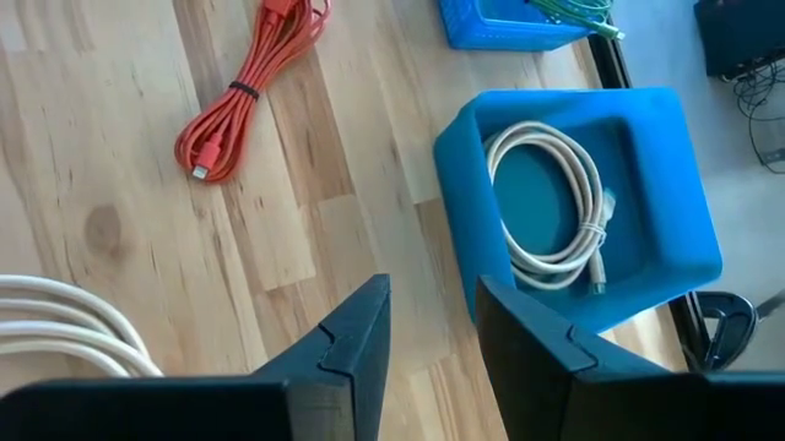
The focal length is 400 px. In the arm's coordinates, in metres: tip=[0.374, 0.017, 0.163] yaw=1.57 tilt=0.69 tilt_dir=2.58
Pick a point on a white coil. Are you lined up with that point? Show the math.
White coil: pixel (61, 321)
Spot straight below the gripper: (312, 296)
Gap right in the picture ~ -0.130 m
Gap up in the picture ~ -0.014 m
Picture right, in the arm's axes = (cos(yaw), sin(yaw)) = (cos(1.57), sin(1.57)) = (0.001, 1.000)
Picture up, in the arm's axes = (-sin(yaw), cos(yaw)) = (-1.000, 0.001)
Move = gap right * picture right + gap up * picture up = -0.130 * (0.001, 1.000) + (-0.014) * (-1.000, 0.001) = (0.014, -0.130) m
Goal = tip + move = (0.374, 0.017) + (0.014, -0.130) = (0.388, -0.113) m
Length of the move = sqrt(0.014**2 + (-0.130)**2) = 0.131 m
Lined up (within 0.02 m)? 0.131 >= 0.02, so no
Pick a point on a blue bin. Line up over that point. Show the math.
Blue bin: pixel (669, 195)
Spot straight below the gripper: (312, 296)
Gap right in the picture ~ 0.341 m
Gap up in the picture ~ 0.100 m
Picture right, in the arm's axes = (cos(yaw), sin(yaw)) = (cos(1.57), sin(1.57)) = (0.001, 1.000)
Picture up, in the arm's axes = (-sin(yaw), cos(yaw)) = (-1.000, 0.001)
Move = gap right * picture right + gap up * picture up = 0.341 * (0.001, 1.000) + 0.100 * (-1.000, 0.001) = (-0.100, 0.341) m
Goal = tip + move = (0.374, 0.017) + (-0.100, 0.341) = (0.274, 0.358) m
Length of the move = sqrt((-0.100)**2 + 0.341**2) = 0.355 m
Lined up to begin with (within 0.02 m)? 0.355 >= 0.02, so no
